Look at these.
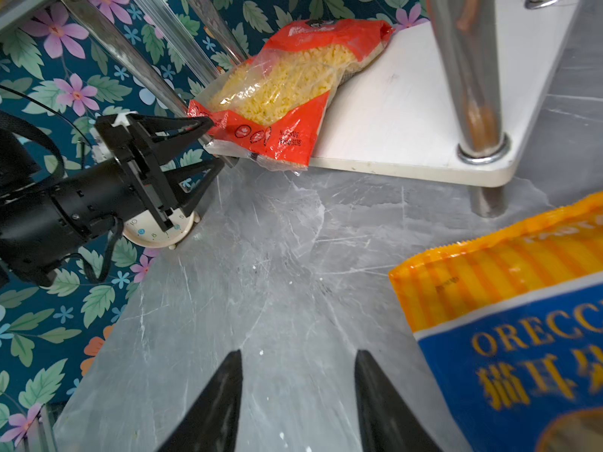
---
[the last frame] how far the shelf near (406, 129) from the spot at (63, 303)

634 mm.

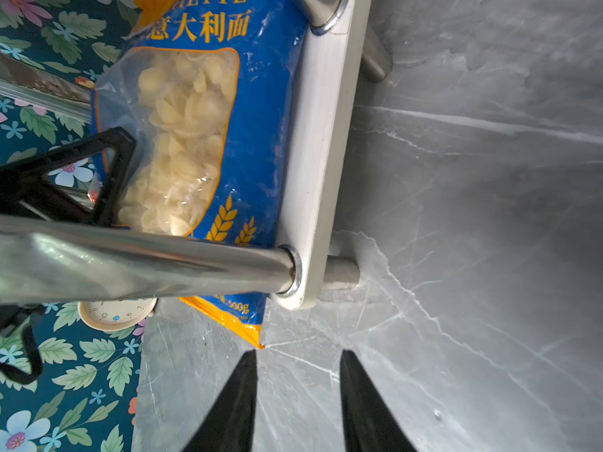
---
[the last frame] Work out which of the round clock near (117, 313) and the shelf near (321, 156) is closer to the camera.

The shelf.

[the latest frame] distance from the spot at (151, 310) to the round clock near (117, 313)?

59 mm.

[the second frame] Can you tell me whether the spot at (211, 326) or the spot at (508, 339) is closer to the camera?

The spot at (508, 339).

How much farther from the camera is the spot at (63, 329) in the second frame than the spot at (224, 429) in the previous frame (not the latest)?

448 mm.

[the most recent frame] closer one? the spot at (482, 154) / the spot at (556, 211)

The spot at (556, 211).

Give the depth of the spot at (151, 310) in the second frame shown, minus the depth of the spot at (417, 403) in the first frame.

346 mm.

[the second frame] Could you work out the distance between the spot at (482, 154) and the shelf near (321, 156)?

93 mm.

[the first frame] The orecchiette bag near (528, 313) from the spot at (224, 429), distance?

151 mm.

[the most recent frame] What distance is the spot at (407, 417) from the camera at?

162 mm.

